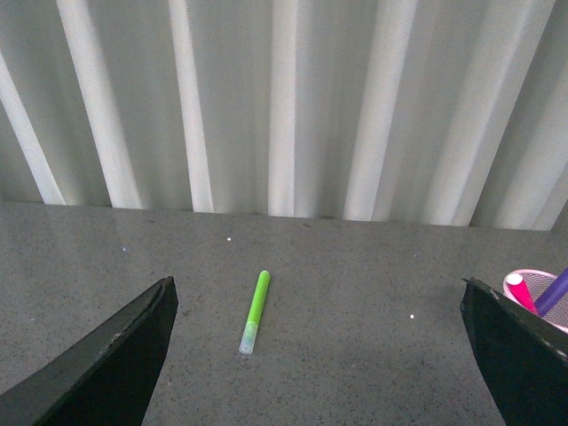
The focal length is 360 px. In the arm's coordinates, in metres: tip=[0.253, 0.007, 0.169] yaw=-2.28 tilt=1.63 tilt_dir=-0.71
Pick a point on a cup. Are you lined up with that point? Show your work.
Cup: pixel (537, 284)
Going straight down, the gripper lands: below the picture
Error right in the picture ≈ 0.294 m
Error up in the picture ≈ 0.253 m
Picture right, in the arm's axes = (cos(yaw), sin(yaw)) = (cos(-2.28), sin(-2.28)) = (-0.651, -0.759)
Picture up, in the arm's axes = (-sin(yaw), cos(yaw)) = (0.759, -0.651)
Move = error right × picture right + error up × picture up = 0.294 × (-0.651, -0.759) + 0.253 × (0.759, -0.651) = (0.001, -0.388) m
New position = tip + move = (0.253, 0.007) + (0.001, -0.388) = (0.254, -0.381) m
Length of the move = √(0.001² + (-0.388)²) = 0.388 m
Lined up (within 0.02 m)? 0.388 ≥ 0.02, so no
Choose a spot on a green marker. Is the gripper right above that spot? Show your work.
Green marker: pixel (255, 311)
Going straight down, the gripper lands: below the picture
Error right in the picture ≈ -0.039 m
Error up in the picture ≈ 0.275 m
Picture right, in the arm's axes = (cos(yaw), sin(yaw)) = (cos(-2.28), sin(-2.28)) = (-0.651, -0.759)
Picture up, in the arm's axes = (-sin(yaw), cos(yaw)) = (0.759, -0.651)
Move = error right × picture right + error up × picture up = -0.039 × (-0.651, -0.759) + 0.275 × (0.759, -0.651) = (0.234, -0.149) m
New position = tip + move = (0.253, 0.007) + (0.234, -0.149) = (0.487, -0.142) m
Length of the move = √(0.234² + (-0.149)²) = 0.277 m
Lined up (within 0.02 m)? 0.277 ≥ 0.02, so no
